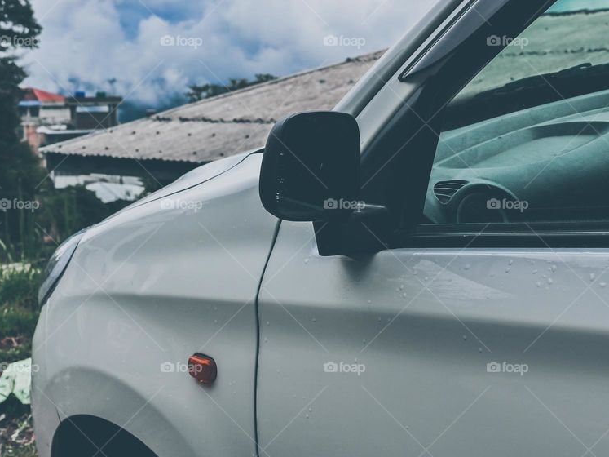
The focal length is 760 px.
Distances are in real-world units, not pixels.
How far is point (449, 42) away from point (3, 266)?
719 centimetres

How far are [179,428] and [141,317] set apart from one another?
295mm

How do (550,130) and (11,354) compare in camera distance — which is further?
(11,354)

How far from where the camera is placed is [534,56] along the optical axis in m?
1.49

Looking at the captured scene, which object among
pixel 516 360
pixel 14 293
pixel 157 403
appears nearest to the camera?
pixel 516 360

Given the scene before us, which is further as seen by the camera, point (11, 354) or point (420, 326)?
point (11, 354)

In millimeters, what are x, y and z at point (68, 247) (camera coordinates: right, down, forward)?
(-705, 57, 2296)

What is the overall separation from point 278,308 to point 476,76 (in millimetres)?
627

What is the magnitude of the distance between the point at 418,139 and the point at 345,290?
340 mm

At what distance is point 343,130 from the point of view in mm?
1415

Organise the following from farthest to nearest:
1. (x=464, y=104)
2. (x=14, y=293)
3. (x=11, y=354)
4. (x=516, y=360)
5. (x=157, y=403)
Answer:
(x=14, y=293), (x=11, y=354), (x=157, y=403), (x=464, y=104), (x=516, y=360)

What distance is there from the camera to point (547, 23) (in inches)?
56.7

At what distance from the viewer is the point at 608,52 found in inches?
58.9

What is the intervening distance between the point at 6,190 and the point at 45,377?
24556mm

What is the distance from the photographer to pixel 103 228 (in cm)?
213

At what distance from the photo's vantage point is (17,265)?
7.80 meters

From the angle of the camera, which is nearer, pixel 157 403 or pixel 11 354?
pixel 157 403

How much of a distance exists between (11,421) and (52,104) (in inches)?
2811

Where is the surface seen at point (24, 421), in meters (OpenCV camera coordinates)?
(-1.75, 1.21, 4.85)

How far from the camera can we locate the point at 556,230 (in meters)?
1.34

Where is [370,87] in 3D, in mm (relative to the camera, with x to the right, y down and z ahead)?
(141, -300, 1617)

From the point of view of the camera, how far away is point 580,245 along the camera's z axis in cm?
129

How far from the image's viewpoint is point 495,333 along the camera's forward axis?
4.26 feet
